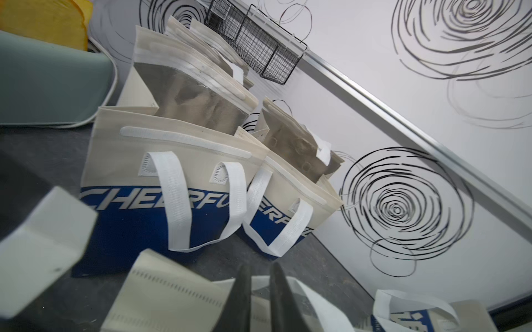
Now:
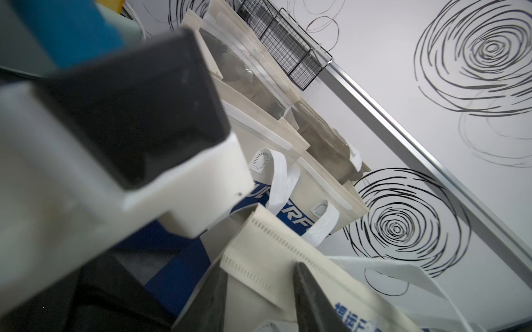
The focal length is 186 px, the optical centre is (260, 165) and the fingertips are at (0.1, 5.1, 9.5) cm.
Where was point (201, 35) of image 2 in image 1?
[135, 70]
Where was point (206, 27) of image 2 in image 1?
[141, 59]
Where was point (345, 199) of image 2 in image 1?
[318, 195]
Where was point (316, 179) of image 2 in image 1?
[288, 178]
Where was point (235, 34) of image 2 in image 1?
[179, 56]
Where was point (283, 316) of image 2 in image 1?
out of view
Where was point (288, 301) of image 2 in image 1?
out of view
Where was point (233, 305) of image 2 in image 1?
out of view
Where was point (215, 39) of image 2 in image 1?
[159, 66]
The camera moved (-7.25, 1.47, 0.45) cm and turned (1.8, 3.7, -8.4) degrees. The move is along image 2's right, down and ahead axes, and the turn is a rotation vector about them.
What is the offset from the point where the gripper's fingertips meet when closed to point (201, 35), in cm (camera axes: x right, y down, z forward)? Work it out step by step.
In image 1: (135, 70)
Lens distortion: small
Without the rotation = (135, 70) rotated by (-1.8, -3.7, 8.4) degrees = (135, 55)
Parallax in x = 135 - 201 = -66 px
Pixels from centre = 135 - 260 = -125 px
Depth = (focal length · move right - pixels from centre · move ahead) / parallax = (186 · (-7.25) - (-125) · 0.45) / (-66) = (-1348.5 - (-56.25)) / (-66) = -1292.25 / (-66) = 19.6 cm
Right of the camera ≈ -6.2 cm
Down from the camera ≈ -12.8 cm
From the fingertips = (right, down, depth) - fingertips = (-6.2, -12.8, 19.6) - (0.1, 5.1, 9.5) = (-6.3, -17.9, 10.1) cm
If I closed now, would that point be between the fingertips? no
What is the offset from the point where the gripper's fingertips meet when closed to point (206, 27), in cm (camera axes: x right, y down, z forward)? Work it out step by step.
In image 1: (141, 59)
Lens distortion: small
Without the rotation = (141, 59) rotated by (-1.8, -3.7, 8.4) degrees = (143, 45)
Parallax in x = 143 - 206 = -63 px
Pixels from centre = 143 - 260 = -117 px
Depth = (focal length · move right - pixels from centre · move ahead) / parallax = (186 · (-7.25) - (-117) · 0.45) / (-63) = (-1348.5 - (-52.65)) / (-63) = -1295.85 / (-63) = 20.6 cm
Right of the camera ≈ -6.0 cm
Down from the camera ≈ -14.3 cm
From the fingertips = (right, down, depth) - fingertips = (-6.0, -14.3, 20.6) - (0.1, 5.1, 9.5) = (-6.1, -19.4, 11.1) cm
If I closed now, would that point be between the fingertips? no
